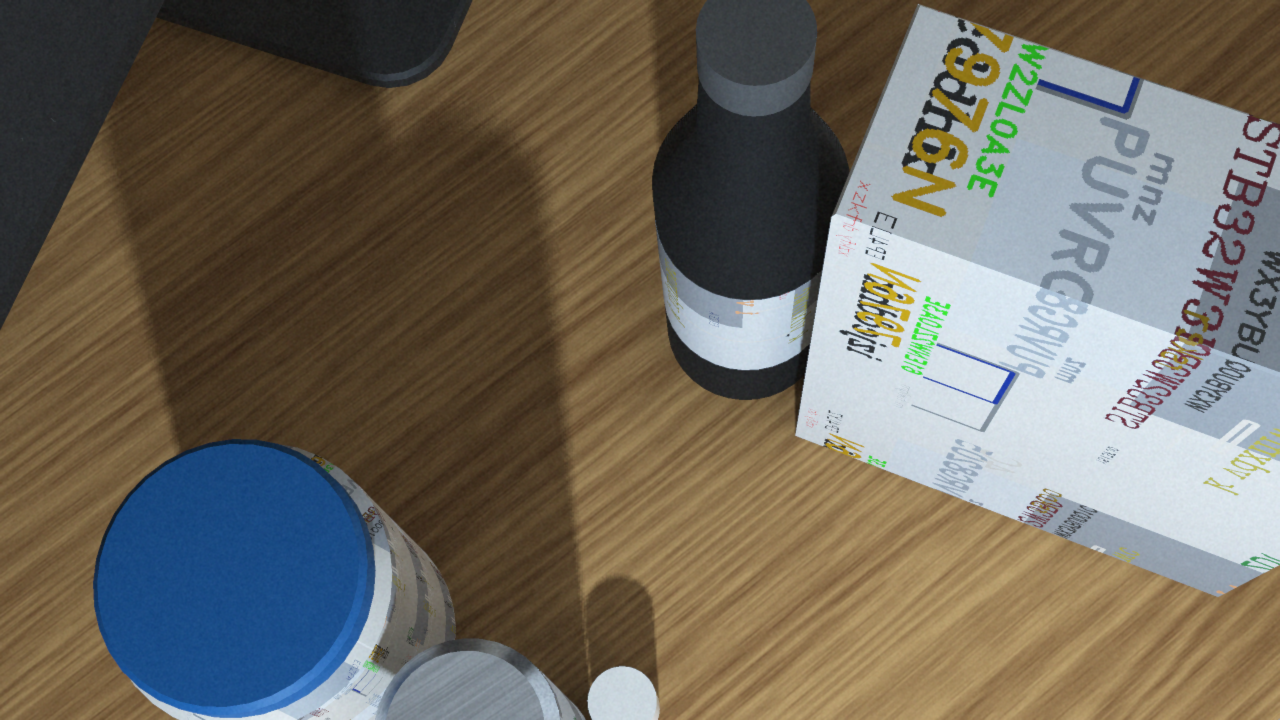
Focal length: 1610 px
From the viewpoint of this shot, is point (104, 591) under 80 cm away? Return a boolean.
true
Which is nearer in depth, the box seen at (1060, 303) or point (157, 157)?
the box seen at (1060, 303)
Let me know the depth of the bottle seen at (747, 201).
45.2 cm
